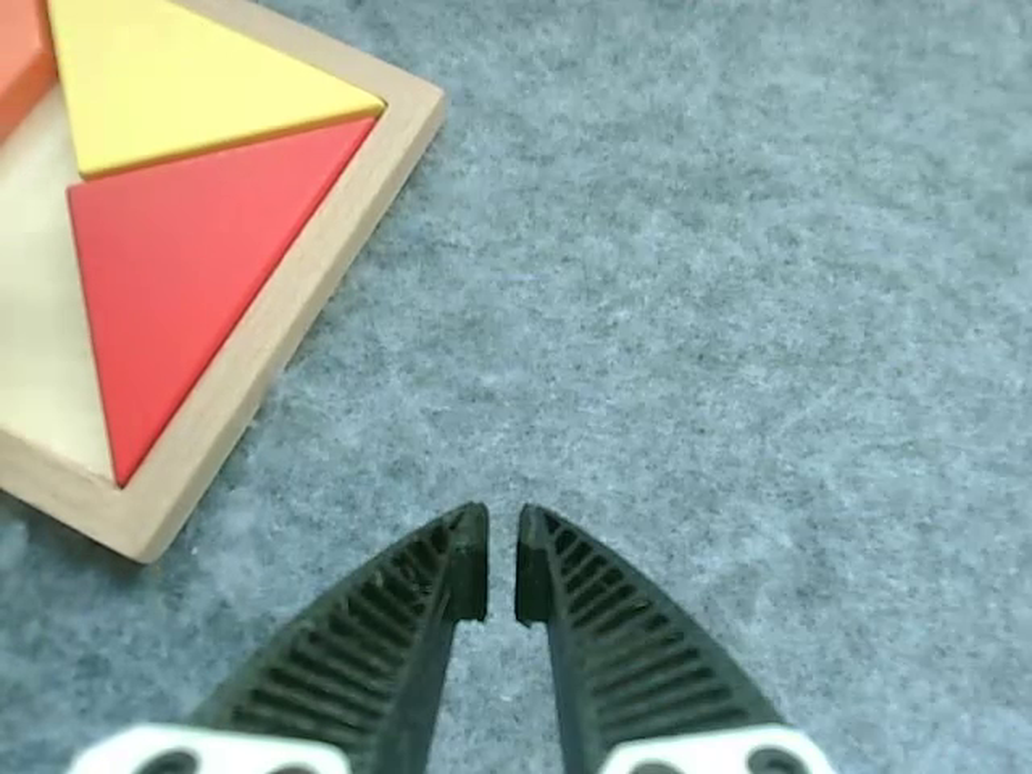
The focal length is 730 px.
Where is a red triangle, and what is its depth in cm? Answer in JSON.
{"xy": [181, 241], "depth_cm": 15.4}
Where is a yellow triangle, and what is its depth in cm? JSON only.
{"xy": [163, 84], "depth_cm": 16.5}
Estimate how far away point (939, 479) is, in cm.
15.8
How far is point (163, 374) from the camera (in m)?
0.145
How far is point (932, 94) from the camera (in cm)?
19.1
